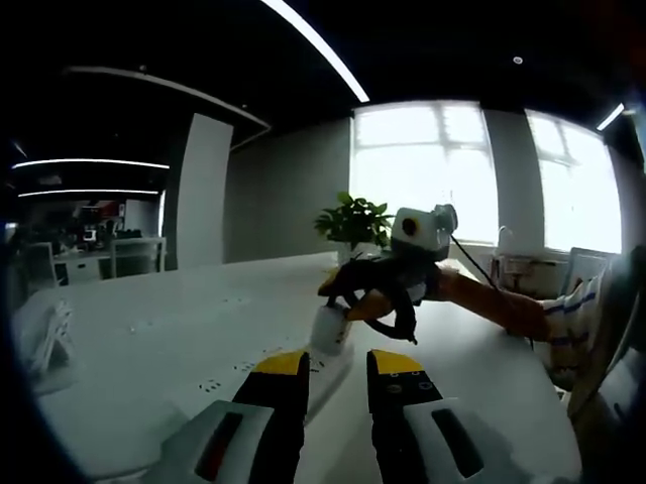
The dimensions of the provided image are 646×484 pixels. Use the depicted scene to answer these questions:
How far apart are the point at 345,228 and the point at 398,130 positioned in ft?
6.612

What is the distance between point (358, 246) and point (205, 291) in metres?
0.645

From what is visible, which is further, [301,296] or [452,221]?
[301,296]

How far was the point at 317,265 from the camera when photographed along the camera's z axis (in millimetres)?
1087

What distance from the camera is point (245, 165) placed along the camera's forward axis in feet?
11.025

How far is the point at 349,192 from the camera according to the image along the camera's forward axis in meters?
2.523

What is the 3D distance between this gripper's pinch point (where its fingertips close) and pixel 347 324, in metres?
0.099

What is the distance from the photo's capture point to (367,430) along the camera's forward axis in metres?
0.133

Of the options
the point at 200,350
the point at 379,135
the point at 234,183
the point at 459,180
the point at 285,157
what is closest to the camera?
the point at 200,350

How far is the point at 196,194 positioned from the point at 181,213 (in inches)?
12.69

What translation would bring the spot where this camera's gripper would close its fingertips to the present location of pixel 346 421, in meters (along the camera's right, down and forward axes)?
(0.015, 0.097, 0.020)

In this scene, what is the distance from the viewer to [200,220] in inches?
92.34

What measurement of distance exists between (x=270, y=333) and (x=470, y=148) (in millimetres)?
2587

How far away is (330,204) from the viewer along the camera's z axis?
2.649 m

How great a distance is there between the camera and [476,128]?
1738mm

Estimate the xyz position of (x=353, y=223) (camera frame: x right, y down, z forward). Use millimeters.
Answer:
(91, -132, 921)

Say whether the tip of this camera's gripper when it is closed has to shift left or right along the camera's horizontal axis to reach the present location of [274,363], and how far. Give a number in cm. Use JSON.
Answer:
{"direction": "left", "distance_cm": 2.6}

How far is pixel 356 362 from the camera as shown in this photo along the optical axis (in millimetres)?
246

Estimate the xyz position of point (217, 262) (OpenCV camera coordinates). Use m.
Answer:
(-1.595, 0.125, 2.652)

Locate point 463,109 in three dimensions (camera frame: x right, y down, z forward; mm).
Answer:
(1583, -1744, 1767)

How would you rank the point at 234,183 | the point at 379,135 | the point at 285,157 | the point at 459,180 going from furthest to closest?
the point at 234,183 > the point at 285,157 > the point at 379,135 > the point at 459,180

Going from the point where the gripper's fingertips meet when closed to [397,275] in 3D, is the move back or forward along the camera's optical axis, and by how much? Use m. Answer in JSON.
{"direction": "forward", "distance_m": 0.116}

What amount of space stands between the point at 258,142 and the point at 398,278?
381.3cm

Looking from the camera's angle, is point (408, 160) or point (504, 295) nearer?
point (504, 295)

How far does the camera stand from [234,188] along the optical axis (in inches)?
137.87

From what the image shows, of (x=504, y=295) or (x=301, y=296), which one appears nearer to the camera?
(x=504, y=295)

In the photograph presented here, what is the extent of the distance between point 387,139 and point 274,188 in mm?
1785
